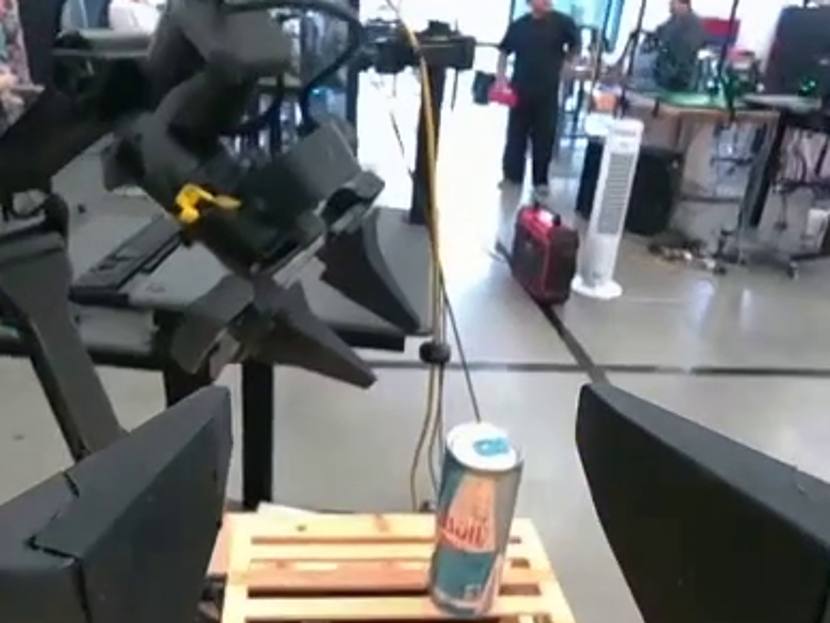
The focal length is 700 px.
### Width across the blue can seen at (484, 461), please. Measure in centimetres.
about 5.0 centimeters

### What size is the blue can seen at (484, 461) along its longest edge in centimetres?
about 13.9 centimeters

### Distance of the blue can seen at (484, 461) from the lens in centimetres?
about 45.8 centimeters

